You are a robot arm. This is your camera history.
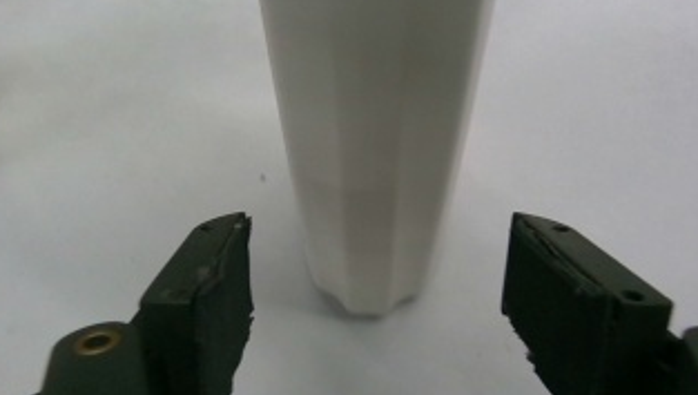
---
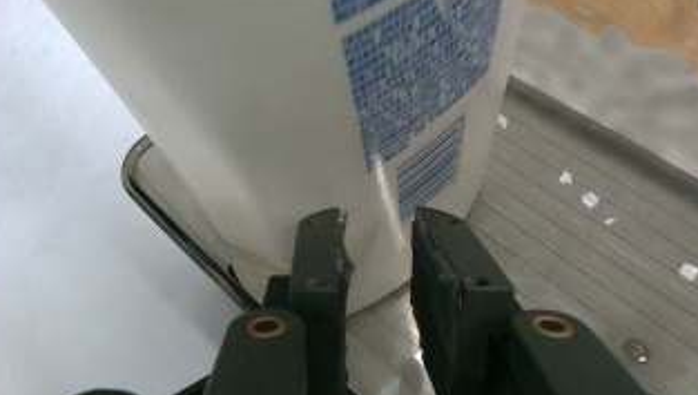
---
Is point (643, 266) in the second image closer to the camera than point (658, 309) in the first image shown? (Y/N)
N

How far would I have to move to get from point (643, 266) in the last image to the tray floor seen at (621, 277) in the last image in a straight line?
about 0.4 inches

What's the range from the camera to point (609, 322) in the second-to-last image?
about 2.8 inches

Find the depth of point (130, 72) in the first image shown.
about 10.2 inches

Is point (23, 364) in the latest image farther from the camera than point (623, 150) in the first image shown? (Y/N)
N

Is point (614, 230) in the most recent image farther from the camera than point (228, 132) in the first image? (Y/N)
N

